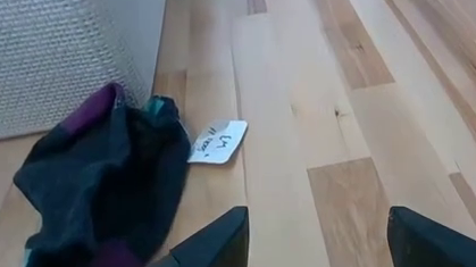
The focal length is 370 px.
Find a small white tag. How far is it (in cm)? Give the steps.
Position in the image: (218, 140)
Edges: (194, 142), (241, 142)
Size in the image = 241 − 194 = 47 px
True size ≈ 3.7 cm
Distance from the camera = focal length × true size ÷ size in the image = 370 × 3.7 ÷ 47 = 29.1 cm
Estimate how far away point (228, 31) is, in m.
0.383
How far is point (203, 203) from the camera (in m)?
0.245
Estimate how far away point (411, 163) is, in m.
0.251
